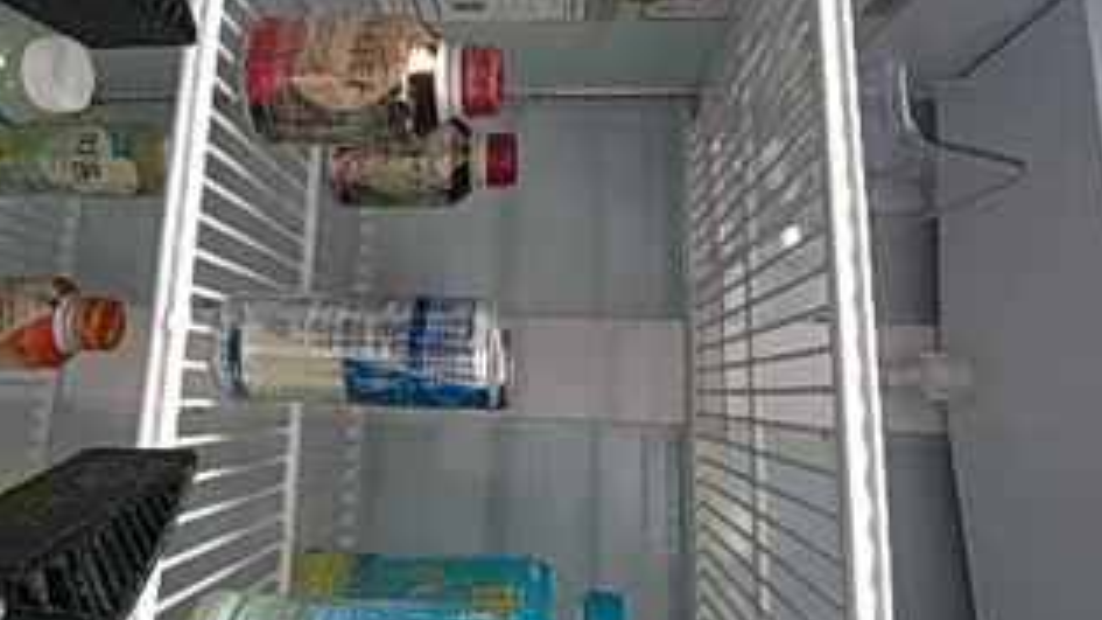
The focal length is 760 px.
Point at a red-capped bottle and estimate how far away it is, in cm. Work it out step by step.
Location: (428, 173)
Edge pixels: (334, 164), (516, 164)
Size in pixels = 516 - 334 = 182 px
Physical size ≈ 12.3 cm
Distance = focal length × physical size / size in pixels = 760 × 12.3 / 182 = 51.4 cm
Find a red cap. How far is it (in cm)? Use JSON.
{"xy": [481, 57], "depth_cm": 37.4}
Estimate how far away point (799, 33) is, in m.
0.37
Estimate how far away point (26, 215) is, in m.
0.65
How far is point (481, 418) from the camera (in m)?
0.65
